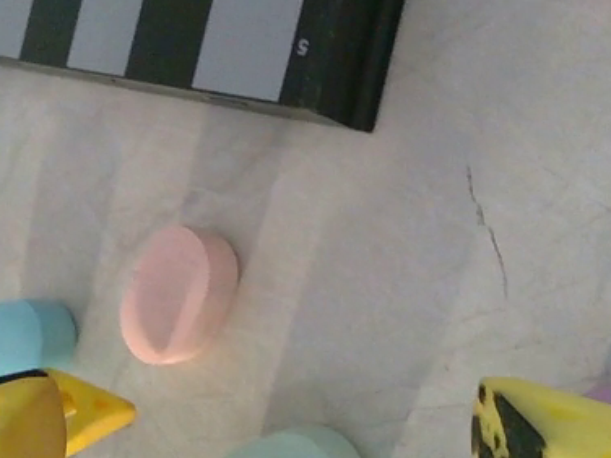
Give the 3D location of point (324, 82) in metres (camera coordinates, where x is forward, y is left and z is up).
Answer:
(0.210, -0.006, 0.049)

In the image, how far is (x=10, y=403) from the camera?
0.080 m

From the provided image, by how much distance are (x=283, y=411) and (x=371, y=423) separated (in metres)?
0.038

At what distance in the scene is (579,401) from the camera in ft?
0.282

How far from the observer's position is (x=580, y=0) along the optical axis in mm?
208

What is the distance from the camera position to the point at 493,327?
21.7 centimetres

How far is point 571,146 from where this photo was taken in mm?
208

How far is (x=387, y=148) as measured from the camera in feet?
0.786

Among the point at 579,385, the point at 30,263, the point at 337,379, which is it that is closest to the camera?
the point at 579,385

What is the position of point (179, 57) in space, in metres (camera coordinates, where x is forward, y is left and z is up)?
(0.242, 0.049, 0.067)

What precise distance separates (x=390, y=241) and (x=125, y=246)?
138mm

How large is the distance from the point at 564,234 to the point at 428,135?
0.057 m

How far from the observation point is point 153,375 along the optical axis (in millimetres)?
293

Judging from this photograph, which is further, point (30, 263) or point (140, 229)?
point (30, 263)

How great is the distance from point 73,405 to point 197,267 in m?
0.067

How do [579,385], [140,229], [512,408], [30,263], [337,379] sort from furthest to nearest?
[30,263] → [140,229] → [337,379] → [579,385] → [512,408]

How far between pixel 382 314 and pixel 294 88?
8.7 centimetres

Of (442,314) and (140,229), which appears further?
(140,229)

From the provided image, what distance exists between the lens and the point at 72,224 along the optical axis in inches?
12.98

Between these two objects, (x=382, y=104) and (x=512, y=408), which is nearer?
(x=512, y=408)

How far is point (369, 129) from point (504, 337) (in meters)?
0.087

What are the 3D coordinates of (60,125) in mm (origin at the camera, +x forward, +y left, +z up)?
(341, 135, 57)

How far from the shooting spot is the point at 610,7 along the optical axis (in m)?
0.203
